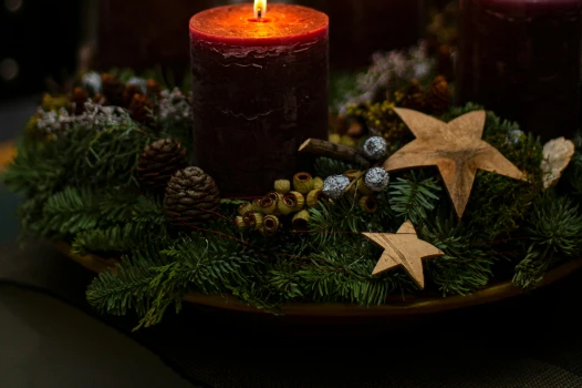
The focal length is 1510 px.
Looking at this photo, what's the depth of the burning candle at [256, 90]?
approximately 75.0 centimeters
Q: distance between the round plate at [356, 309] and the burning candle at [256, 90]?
approximately 11.8 centimeters
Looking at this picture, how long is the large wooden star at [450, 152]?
approximately 7.3 centimeters
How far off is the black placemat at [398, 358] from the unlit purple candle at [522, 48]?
approximately 17.5 centimeters
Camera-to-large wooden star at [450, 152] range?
approximately 75.8 centimeters
